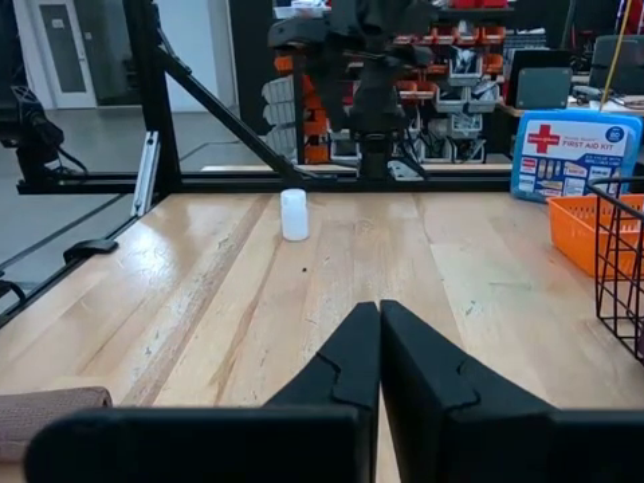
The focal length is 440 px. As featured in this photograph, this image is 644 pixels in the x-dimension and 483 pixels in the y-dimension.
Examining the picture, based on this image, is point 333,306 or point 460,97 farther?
point 460,97

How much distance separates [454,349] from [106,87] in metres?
5.651

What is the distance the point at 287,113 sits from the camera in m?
3.053

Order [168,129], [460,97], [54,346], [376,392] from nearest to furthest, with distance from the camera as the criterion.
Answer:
[376,392] → [54,346] → [168,129] → [460,97]

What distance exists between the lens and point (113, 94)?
16.236 ft

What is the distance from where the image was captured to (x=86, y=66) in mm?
4795

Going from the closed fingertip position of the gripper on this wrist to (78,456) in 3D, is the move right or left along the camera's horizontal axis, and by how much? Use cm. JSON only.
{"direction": "left", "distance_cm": 3.3}

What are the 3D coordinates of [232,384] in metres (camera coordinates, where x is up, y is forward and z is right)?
(-0.108, 0.330, -0.067)

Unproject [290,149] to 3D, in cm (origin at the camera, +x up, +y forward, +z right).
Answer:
(65.6, 314.3, -22.2)

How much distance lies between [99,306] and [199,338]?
4.98 inches

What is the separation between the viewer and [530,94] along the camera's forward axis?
7.386 ft

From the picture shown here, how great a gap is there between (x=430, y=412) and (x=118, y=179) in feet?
2.731

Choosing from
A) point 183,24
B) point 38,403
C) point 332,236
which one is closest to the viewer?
point 38,403

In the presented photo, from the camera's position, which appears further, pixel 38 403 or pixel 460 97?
pixel 460 97

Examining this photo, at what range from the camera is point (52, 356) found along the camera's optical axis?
369mm

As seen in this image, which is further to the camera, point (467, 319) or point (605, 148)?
point (605, 148)

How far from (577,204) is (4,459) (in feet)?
1.942

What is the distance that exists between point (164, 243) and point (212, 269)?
0.111 meters

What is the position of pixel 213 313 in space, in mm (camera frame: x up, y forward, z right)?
(-69, 421, -103)

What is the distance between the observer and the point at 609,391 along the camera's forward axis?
307mm

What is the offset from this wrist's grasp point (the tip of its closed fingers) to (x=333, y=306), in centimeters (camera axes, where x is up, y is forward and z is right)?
(-4.4, 31.7, -0.2)

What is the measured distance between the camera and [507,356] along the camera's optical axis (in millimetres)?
346

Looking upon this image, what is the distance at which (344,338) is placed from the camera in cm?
8.1

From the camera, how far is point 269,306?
430 millimetres

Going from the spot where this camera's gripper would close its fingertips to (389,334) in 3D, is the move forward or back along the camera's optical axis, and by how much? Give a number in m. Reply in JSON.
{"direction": "back", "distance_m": 0.024}

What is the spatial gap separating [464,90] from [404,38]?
2.108 metres

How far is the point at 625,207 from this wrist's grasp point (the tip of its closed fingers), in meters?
0.295
